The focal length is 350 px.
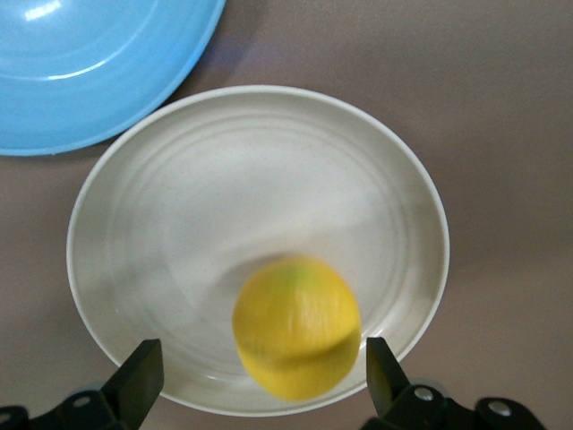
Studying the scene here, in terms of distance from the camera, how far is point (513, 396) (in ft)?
0.818

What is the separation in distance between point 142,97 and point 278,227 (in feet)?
0.306

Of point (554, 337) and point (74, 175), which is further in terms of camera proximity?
point (554, 337)

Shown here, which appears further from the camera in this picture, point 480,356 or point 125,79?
point 480,356

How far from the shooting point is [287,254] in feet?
0.646

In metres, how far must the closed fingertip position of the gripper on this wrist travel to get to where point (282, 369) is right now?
0.026

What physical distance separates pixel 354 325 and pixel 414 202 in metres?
0.075

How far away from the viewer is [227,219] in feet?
0.620

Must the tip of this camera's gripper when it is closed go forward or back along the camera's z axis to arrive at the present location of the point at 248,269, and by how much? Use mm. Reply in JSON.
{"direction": "forward", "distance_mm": 36}

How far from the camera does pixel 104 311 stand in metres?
0.188

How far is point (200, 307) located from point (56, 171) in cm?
10.8

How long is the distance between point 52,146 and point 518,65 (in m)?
0.230

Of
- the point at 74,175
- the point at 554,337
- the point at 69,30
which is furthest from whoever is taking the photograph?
the point at 554,337

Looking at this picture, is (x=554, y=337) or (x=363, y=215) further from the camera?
(x=554, y=337)

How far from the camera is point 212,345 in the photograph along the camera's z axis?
215 millimetres

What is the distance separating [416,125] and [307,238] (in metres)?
0.083

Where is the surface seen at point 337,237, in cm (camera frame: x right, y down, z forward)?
(2.7, 1.2, 19.4)

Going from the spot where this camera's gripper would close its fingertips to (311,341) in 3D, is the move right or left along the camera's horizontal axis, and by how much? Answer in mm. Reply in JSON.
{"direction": "right", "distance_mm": 22}

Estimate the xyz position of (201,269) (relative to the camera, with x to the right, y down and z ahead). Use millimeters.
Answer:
(-50, 30, 200)

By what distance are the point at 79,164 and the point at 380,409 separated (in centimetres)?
18.1

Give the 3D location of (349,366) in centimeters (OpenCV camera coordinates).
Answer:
(3.4, 8.4, 19.2)

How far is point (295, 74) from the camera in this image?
166mm

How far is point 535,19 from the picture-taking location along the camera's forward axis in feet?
0.528

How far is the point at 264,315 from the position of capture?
7.07 inches

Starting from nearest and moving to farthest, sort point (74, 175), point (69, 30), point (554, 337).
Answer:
point (69, 30) → point (74, 175) → point (554, 337)

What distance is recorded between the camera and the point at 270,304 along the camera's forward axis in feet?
0.591

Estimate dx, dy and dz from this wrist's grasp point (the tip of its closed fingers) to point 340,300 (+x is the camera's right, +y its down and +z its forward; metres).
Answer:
(0.039, -0.014, 0.025)
